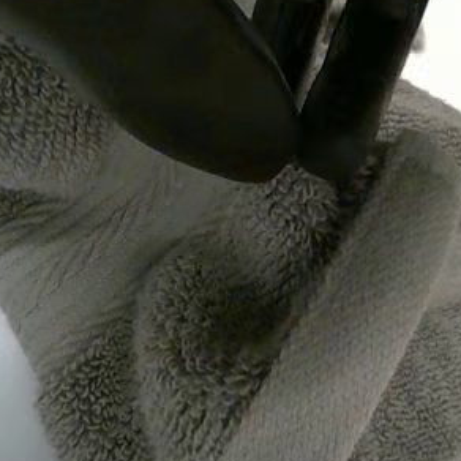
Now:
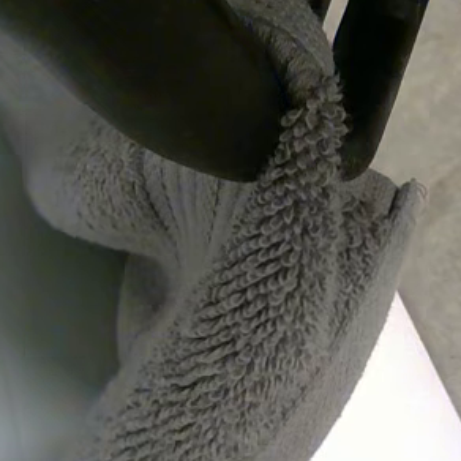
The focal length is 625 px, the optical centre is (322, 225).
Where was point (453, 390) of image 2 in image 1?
out of view
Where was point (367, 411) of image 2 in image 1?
out of view
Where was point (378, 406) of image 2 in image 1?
out of view
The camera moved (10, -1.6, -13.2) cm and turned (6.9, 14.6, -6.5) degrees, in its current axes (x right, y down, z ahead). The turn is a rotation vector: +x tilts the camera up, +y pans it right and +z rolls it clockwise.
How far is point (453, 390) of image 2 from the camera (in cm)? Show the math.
Match in image 1: out of view, so can't triangulate
Depth by eye ≈ 74.9 cm
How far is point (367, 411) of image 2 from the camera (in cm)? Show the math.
Match in image 1: out of view, so can't triangulate
Depth by eye ≈ 58.7 cm
